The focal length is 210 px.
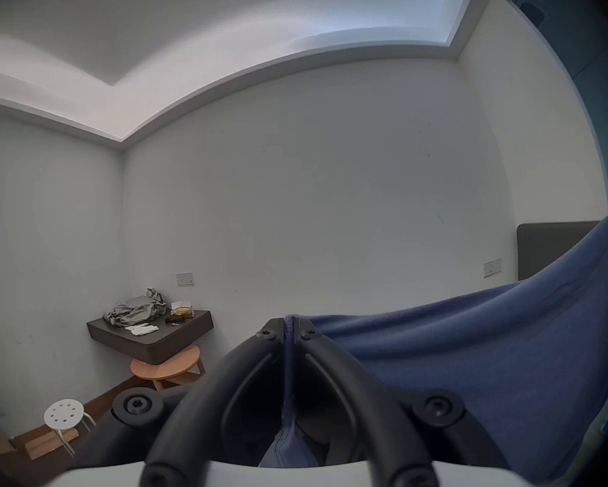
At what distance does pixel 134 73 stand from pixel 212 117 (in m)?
1.42

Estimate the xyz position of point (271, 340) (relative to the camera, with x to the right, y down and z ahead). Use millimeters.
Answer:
(-14, 44, 88)

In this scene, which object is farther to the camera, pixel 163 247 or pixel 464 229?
pixel 163 247

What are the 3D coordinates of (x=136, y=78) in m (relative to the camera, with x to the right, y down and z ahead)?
(-1.720, -1.693, 1.217)

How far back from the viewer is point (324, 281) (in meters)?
1.25

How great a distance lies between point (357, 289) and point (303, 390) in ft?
3.93

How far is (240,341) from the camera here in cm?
137.8

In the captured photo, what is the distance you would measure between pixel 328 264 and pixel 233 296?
2.224 ft

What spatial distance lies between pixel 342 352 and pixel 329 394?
1.8cm

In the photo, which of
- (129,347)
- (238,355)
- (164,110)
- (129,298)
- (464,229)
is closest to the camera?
(238,355)

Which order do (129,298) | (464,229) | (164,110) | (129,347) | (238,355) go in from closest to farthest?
(238,355)
(129,347)
(464,229)
(164,110)
(129,298)

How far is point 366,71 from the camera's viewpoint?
3.645 ft

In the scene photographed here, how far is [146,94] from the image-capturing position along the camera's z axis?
4.202ft

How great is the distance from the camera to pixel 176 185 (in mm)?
1389

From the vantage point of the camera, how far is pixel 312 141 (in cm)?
120.9

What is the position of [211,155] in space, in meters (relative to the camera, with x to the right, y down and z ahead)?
(-0.667, -0.632, 1.327)

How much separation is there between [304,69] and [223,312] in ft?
6.09

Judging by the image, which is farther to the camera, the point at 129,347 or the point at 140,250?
the point at 140,250

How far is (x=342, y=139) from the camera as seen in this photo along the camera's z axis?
1179 millimetres

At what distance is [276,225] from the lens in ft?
4.20

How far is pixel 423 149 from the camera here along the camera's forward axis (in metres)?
1.10

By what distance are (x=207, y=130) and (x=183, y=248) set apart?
0.93 metres
